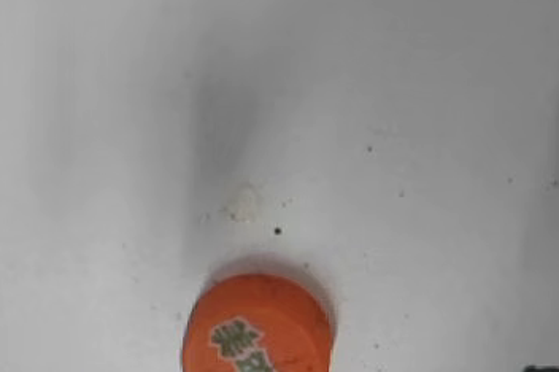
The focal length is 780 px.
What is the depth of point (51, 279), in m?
0.148
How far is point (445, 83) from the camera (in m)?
0.129
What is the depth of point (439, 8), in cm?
12.4
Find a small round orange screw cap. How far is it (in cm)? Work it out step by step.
Pixel: (256, 350)
Opposite edges: (184, 340), (329, 361)
Size in the image = sqrt((329 - 184)^2 + (361 - 340)^2) = 147 px
Actual size: about 2.6 cm
Distance from the camera = focal length * actual size / size in the image = 780 * 2.6 / 147 = 13.8 cm
